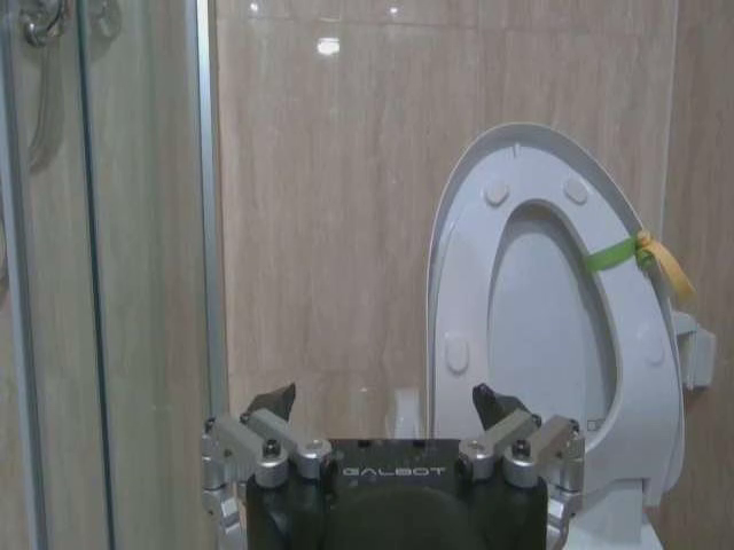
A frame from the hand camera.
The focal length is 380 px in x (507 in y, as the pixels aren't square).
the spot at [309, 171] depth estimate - 88.5 centimetres
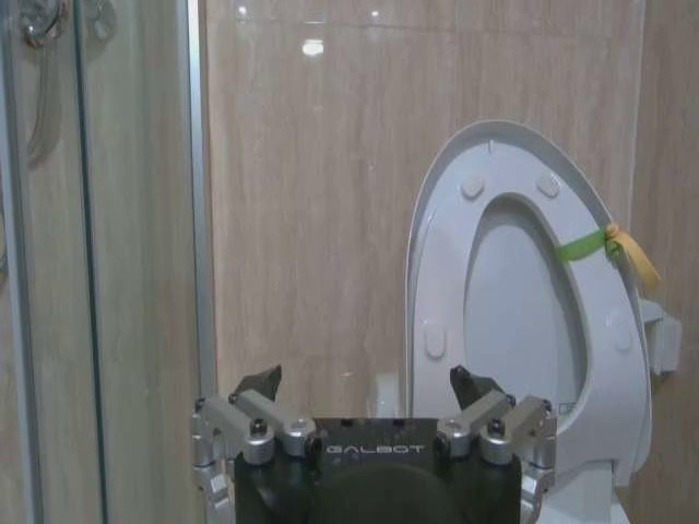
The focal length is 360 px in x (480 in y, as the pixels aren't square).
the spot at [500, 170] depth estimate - 62.4 centimetres
